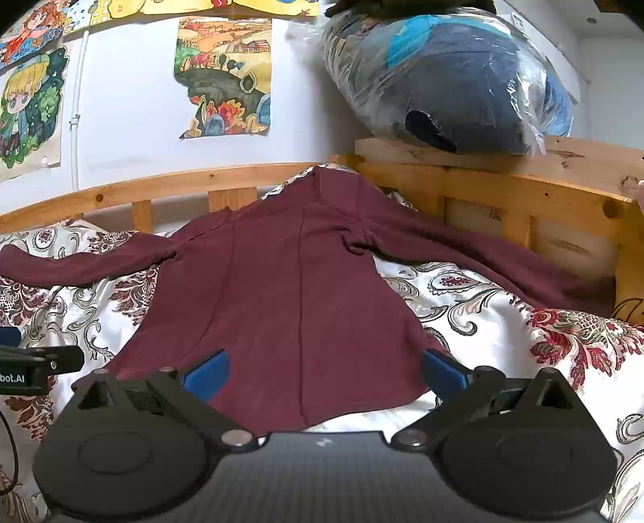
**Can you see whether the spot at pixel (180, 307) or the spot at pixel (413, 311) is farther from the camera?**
I'd go with the spot at pixel (180, 307).

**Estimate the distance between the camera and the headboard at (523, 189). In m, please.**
It's 0.337m away.

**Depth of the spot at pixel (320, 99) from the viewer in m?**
0.729m, roughly.

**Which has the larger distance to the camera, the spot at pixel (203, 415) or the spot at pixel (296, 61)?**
The spot at pixel (296, 61).

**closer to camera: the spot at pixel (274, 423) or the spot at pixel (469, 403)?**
The spot at pixel (469, 403) is the nearer one.

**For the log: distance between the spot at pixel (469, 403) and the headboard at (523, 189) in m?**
My estimate is 0.394m.

